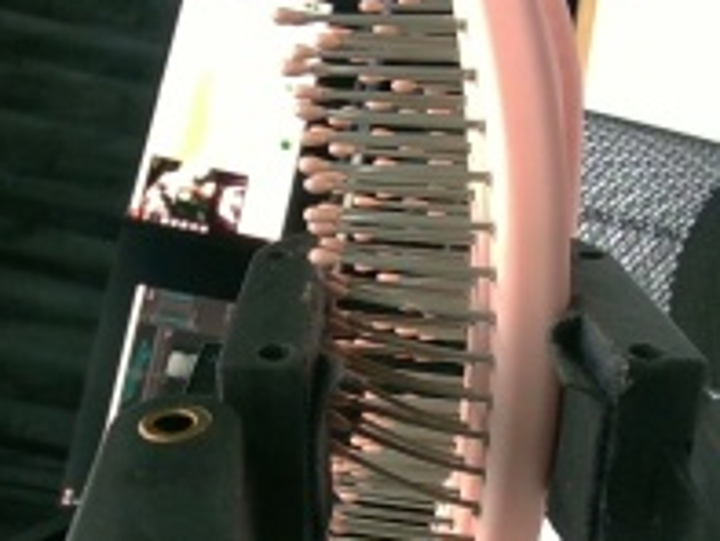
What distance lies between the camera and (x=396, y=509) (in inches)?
4.03

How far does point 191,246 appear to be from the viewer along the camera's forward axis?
1.742 metres

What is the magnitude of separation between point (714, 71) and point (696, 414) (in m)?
0.300

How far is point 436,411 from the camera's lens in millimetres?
102

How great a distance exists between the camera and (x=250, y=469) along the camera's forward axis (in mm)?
82

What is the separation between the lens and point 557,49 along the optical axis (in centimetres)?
9.4

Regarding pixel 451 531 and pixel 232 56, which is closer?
pixel 451 531

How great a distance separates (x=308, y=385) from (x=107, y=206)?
2.191 m

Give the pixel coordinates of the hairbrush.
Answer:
(462, 169)

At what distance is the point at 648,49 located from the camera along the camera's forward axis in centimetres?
41.8

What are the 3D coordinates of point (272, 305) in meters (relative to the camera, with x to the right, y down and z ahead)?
(-0.010, 0.004, 0.095)

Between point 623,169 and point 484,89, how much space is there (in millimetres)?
156

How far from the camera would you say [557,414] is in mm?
90

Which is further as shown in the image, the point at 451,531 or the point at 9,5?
the point at 9,5

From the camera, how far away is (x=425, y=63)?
0.346 ft

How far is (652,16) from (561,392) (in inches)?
15.36

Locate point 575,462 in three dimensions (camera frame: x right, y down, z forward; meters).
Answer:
(0.024, 0.021, 0.086)

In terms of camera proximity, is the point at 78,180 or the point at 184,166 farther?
the point at 78,180

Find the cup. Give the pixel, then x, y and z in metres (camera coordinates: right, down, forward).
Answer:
(703, 243), at (0.102, -0.008, 0.233)
